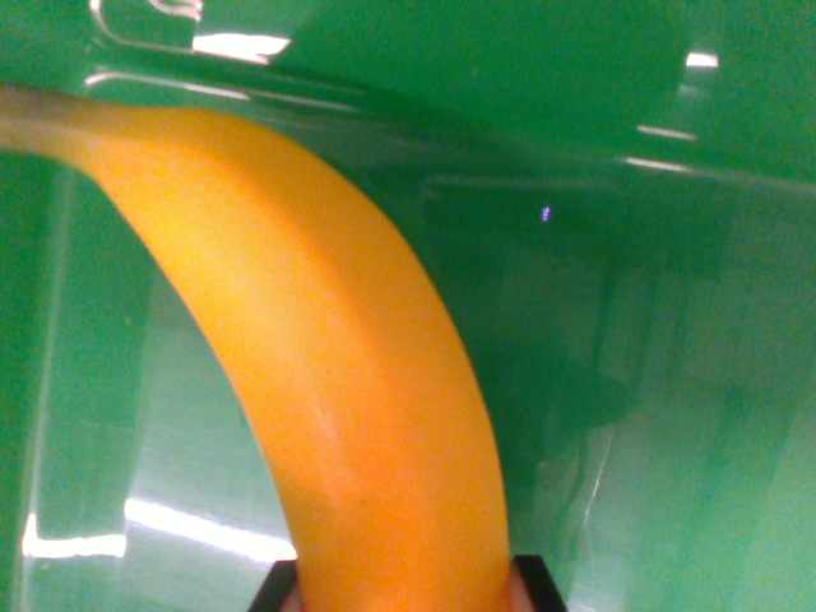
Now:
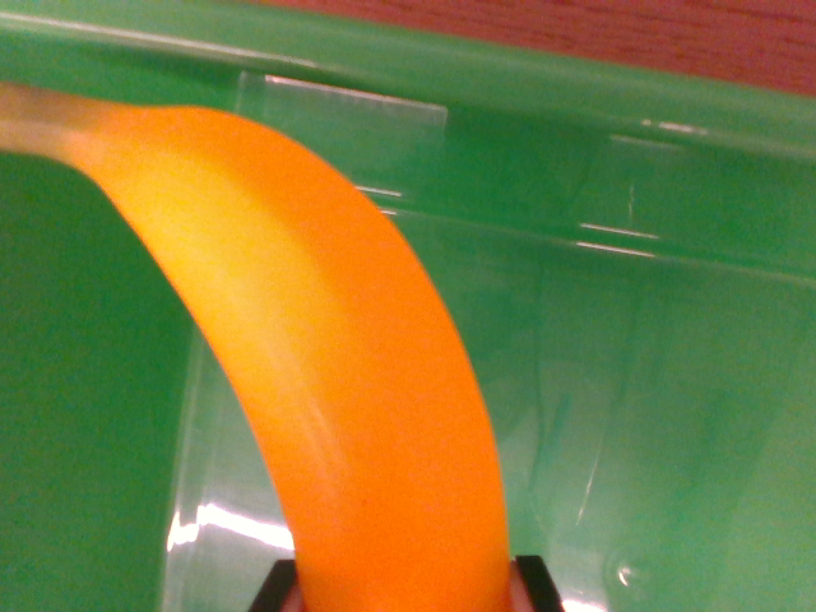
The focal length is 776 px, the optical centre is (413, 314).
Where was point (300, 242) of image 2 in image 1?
moved
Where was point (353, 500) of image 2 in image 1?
moved
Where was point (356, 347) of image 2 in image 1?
moved
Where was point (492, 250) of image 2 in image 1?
[548, 178]
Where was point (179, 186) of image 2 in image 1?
moved
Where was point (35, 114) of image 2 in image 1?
moved
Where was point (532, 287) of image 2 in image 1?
[613, 240]
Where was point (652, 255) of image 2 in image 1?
out of view
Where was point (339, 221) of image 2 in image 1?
moved
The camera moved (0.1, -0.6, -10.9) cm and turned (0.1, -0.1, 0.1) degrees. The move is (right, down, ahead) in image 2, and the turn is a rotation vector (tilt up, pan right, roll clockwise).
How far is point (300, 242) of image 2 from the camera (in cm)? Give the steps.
Same point in image 1: it moved, so can't triangulate
Depth by eye ≈ 11.4 cm
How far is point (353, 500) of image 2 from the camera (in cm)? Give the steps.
Same point in image 1: it moved, so can't triangulate
Depth by eye ≈ 10.8 cm
